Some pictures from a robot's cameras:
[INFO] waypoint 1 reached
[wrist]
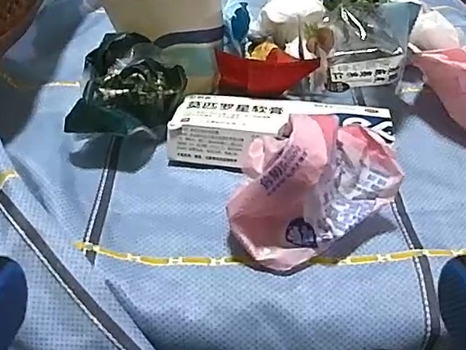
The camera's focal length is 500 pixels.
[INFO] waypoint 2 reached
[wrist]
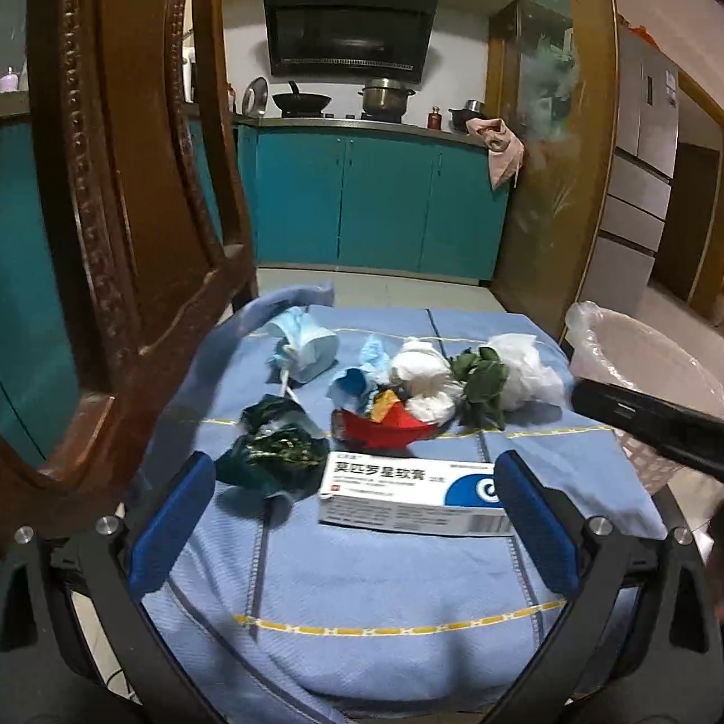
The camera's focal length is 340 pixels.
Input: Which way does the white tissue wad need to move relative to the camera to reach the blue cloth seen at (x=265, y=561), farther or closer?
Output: closer
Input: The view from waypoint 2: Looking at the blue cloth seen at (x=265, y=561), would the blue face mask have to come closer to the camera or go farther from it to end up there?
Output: closer
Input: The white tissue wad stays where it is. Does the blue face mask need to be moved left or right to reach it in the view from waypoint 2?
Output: right
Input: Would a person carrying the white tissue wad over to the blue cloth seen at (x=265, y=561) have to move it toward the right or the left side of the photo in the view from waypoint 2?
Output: left
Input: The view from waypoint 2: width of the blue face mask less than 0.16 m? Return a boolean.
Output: true
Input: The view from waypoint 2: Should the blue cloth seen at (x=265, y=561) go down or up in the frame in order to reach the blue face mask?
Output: up
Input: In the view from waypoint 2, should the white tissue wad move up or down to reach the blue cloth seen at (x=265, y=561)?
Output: down
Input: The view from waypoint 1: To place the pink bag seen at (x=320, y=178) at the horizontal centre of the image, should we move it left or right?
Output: left
